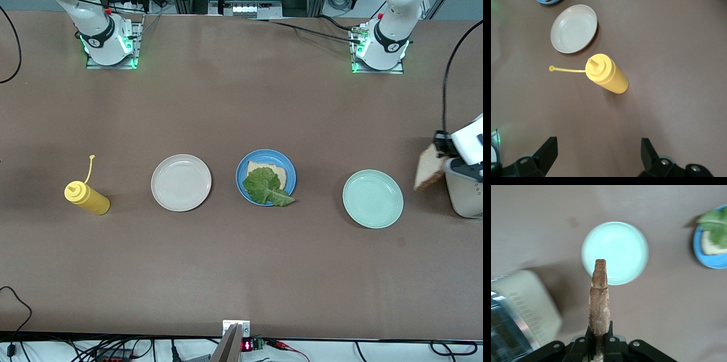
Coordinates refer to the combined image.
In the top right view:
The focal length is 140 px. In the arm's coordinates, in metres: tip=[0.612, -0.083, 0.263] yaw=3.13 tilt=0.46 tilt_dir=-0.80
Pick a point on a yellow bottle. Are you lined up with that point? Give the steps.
Yellow bottle: pixel (606, 73)
Where the gripper would land: (635, 127)
Offset right in the image ~ -0.029 m
Offset up in the image ~ 0.115 m
Image right, in the arm's axes = (cos(yaw), sin(yaw)) = (cos(3.13), sin(3.13)) = (-1.000, 0.012)
Image up, in the arm's axes = (-sin(yaw), cos(yaw)) = (-0.012, -1.000)
Move = offset right * image right + offset up * image up = -0.029 * (-1.000, 0.012) + 0.115 * (-0.012, -1.000) = (0.028, -0.115) m
Target = tip + move = (0.612, -0.083) + (0.028, -0.115) = (0.640, -0.198) m
Length of the move = sqrt(0.028**2 + (-0.115)**2) = 0.118 m
Lined up (within 0.02 m)? 0.118 >= 0.02, so no
